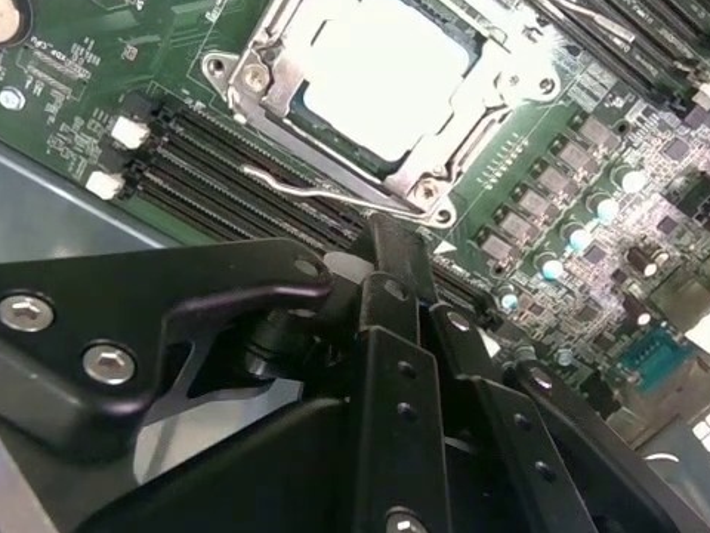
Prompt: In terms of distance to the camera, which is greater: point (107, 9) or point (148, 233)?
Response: Point (148, 233) is further.

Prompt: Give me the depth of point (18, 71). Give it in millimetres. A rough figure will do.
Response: Somewhere near 195mm.

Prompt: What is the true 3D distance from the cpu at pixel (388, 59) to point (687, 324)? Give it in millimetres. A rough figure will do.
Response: Around 144mm.

